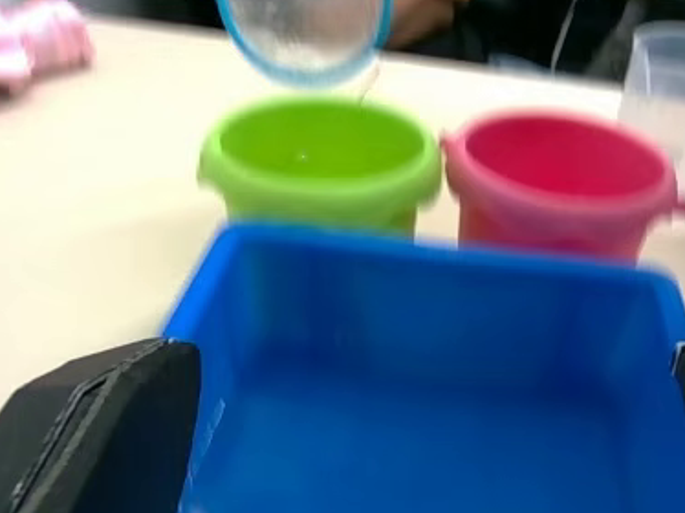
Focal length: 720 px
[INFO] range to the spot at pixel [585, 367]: 296 millimeters
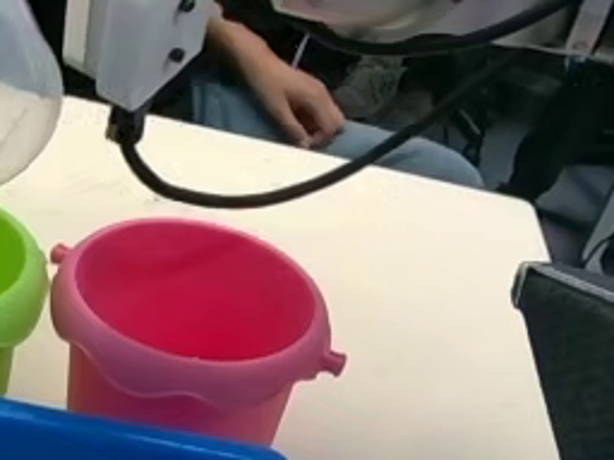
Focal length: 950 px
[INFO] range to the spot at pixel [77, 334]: 327 millimeters
